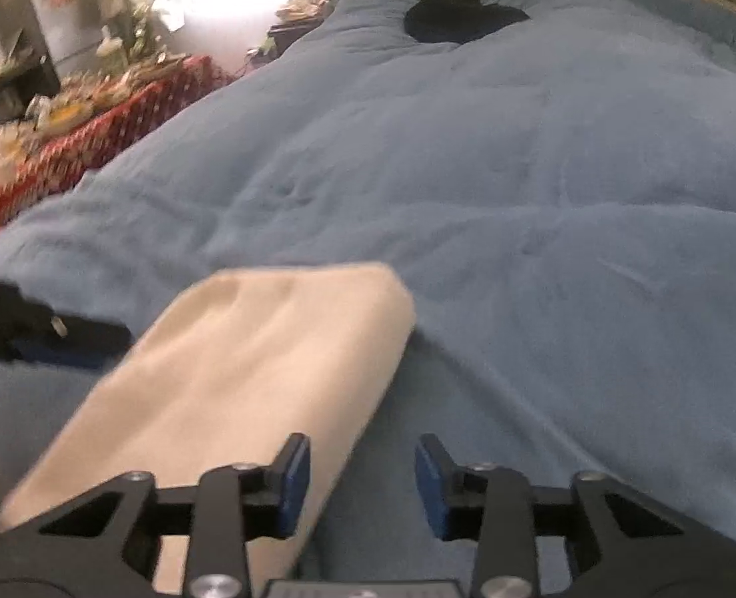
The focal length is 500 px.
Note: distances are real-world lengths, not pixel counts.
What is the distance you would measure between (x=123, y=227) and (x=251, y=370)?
0.296 metres

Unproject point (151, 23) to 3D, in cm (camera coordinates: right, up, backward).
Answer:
(-112.9, 146.7, -214.3)

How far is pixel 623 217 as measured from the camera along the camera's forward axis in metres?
0.294

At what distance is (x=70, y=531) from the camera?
0.065 metres

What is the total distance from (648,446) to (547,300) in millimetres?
104

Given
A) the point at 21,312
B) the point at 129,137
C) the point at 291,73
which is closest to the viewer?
the point at 21,312

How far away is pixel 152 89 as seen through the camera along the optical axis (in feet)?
4.244

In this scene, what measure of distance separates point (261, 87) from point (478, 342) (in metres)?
0.643

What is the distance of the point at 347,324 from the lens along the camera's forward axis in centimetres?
22.1

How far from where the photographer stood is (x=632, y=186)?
1.050 feet

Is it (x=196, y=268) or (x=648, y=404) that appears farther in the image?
(x=196, y=268)

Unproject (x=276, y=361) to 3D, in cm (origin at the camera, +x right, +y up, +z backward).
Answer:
(-4.1, -2.7, -21.6)

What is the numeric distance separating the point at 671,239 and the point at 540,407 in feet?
0.493

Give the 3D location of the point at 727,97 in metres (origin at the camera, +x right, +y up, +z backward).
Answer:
(0.369, 0.213, -0.380)

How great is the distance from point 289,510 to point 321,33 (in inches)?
50.55

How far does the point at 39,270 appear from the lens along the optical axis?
359mm

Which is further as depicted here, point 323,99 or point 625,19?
point 625,19

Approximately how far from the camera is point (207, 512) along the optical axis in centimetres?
7.6

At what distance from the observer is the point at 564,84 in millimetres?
506

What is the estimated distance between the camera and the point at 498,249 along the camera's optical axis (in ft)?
1.009

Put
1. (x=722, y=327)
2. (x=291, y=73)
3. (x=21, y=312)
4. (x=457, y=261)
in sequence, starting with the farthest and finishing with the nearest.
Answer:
(x=291, y=73) > (x=457, y=261) > (x=722, y=327) > (x=21, y=312)

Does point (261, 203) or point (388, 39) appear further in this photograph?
point (388, 39)

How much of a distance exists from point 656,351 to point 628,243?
0.090 metres
